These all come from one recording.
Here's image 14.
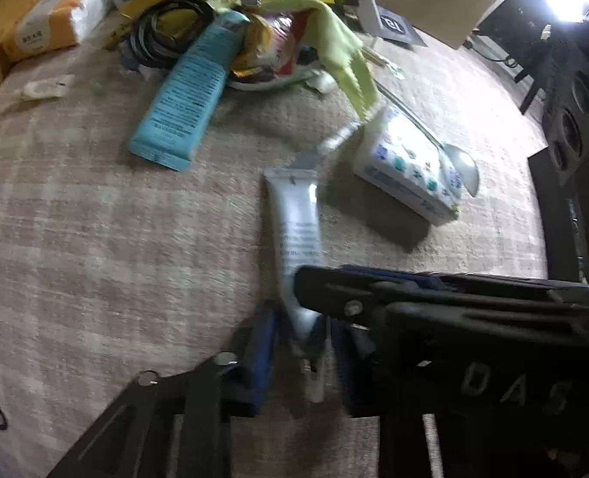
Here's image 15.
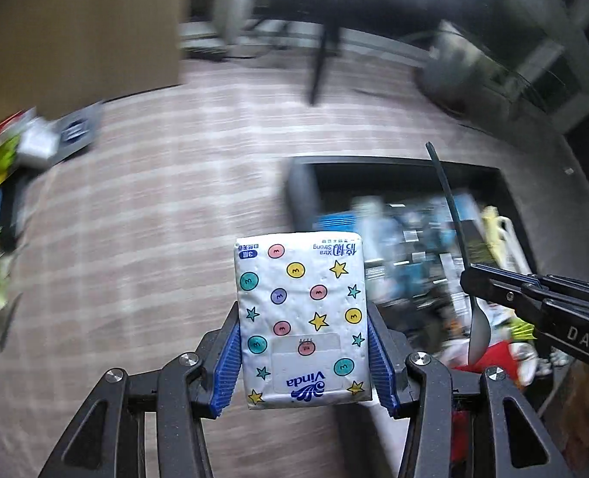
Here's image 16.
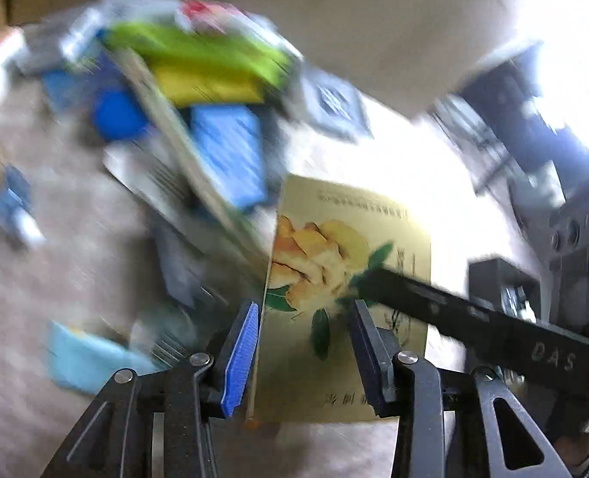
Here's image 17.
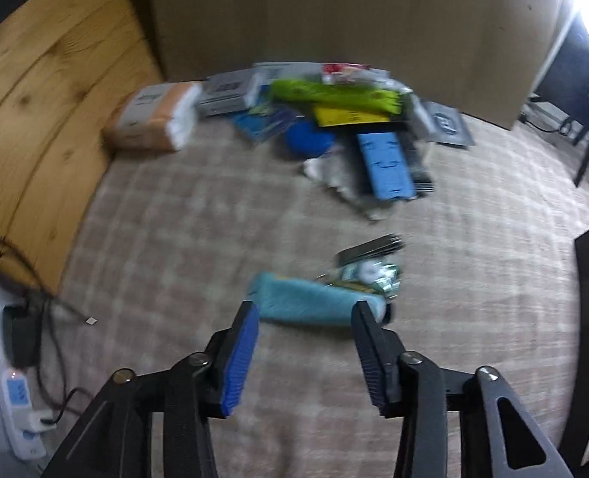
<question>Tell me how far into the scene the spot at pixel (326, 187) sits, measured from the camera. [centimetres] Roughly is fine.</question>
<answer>I'd say 24 centimeters.</answer>
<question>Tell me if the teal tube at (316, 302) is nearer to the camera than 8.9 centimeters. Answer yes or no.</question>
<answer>No</answer>
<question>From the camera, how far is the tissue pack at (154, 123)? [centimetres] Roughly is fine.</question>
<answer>I'd say 23 centimeters.</answer>
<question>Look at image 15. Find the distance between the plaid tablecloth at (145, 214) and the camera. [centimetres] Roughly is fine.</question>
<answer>Around 21 centimeters.</answer>
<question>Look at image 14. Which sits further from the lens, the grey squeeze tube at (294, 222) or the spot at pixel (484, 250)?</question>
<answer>I think the spot at pixel (484, 250).</answer>
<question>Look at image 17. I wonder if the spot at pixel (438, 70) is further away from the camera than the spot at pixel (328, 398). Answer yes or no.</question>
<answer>Yes</answer>
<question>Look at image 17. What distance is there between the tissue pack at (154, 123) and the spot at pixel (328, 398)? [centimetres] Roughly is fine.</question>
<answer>I get 30 centimeters.</answer>
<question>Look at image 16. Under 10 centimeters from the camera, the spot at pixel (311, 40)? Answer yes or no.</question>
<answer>No</answer>
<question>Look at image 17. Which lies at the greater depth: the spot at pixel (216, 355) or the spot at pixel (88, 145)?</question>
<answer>The spot at pixel (88, 145) is the farther one.</answer>
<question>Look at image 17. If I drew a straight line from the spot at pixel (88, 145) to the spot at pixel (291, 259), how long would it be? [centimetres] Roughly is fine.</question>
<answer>Somewhere around 28 centimeters.</answer>
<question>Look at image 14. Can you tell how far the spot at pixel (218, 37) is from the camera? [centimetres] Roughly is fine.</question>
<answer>Around 12 centimeters.</answer>
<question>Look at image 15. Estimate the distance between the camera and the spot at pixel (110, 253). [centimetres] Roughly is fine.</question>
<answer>It's roughly 19 centimeters from the lens.</answer>
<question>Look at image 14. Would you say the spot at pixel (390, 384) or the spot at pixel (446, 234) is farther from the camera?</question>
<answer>I think the spot at pixel (446, 234).</answer>
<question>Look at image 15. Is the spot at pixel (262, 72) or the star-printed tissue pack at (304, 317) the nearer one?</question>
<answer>It looks like the star-printed tissue pack at (304, 317) is nearer.</answer>
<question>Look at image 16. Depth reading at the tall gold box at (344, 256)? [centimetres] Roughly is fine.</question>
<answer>12 centimeters or so.</answer>
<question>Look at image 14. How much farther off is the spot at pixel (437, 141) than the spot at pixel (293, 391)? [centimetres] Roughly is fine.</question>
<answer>3 centimeters.</answer>
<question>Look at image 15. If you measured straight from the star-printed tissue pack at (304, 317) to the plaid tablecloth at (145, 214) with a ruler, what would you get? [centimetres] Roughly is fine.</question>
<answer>Close to 18 centimeters.</answer>
